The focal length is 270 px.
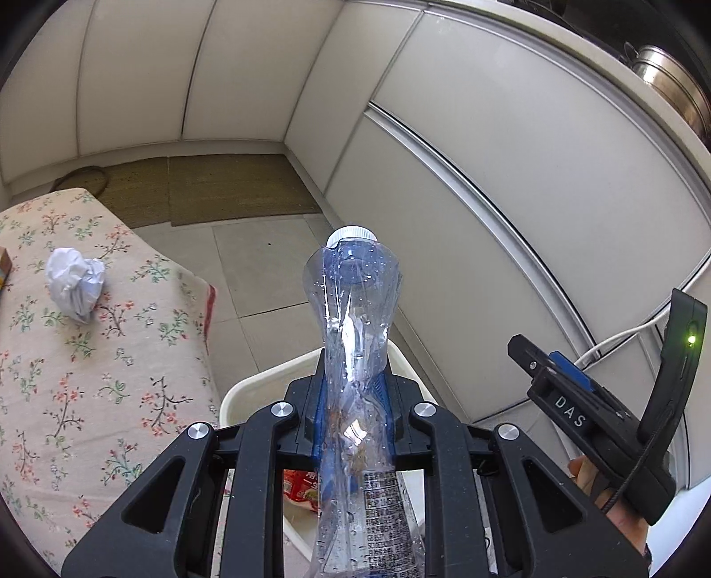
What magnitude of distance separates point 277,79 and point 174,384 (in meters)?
0.936

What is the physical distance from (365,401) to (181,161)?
1030 mm

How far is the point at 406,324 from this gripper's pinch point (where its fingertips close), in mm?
514

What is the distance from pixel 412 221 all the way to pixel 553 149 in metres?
0.322

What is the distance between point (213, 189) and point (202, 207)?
9.5 centimetres

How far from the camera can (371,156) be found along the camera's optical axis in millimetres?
601

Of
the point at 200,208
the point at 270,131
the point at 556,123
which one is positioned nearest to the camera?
the point at 556,123

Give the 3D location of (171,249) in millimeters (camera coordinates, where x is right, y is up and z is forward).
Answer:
(-450, 100, 556)

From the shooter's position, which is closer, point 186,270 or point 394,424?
point 394,424

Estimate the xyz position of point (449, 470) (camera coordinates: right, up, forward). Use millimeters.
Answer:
(23, -45, 54)

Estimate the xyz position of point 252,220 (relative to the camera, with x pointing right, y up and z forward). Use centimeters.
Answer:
(-29.5, 19.9, 72.6)

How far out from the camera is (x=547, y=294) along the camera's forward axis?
14.05 inches

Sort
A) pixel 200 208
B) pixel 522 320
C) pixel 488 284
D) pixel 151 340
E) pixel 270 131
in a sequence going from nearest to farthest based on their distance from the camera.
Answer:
pixel 151 340, pixel 522 320, pixel 488 284, pixel 200 208, pixel 270 131

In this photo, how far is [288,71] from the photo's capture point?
2.234ft

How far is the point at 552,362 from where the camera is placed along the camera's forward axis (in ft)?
0.459

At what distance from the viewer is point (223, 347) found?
490 millimetres

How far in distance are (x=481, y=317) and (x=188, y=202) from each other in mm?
800

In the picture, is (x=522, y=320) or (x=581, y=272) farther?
(x=522, y=320)

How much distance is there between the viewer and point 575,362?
0.305m

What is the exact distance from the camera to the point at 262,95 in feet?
2.351

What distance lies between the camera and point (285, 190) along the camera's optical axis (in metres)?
0.874

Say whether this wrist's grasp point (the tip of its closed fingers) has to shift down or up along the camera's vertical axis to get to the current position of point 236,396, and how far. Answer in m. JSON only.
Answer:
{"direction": "down", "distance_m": 0.061}

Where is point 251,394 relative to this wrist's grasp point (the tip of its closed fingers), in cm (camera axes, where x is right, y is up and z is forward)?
(-9.8, -6.3, 10.4)

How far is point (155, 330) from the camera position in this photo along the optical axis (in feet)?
0.705

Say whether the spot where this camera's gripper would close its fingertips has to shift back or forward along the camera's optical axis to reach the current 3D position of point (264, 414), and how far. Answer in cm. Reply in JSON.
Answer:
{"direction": "back", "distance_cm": 5.5}

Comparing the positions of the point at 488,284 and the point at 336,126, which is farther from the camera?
the point at 336,126

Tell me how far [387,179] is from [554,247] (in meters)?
0.384
